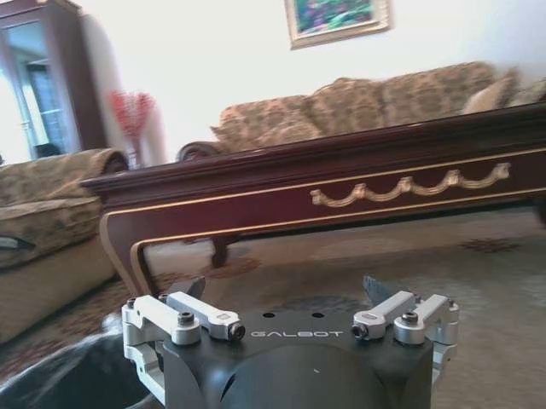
The camera is separated from pixel x=327, y=192 by 33 inches.
Of pixel x=100, y=79 and pixel x=32, y=310, the more distant from the viewpoint is pixel x=100, y=79.
From the viewpoint of this photo, pixel x=265, y=25 is 108 inches away.
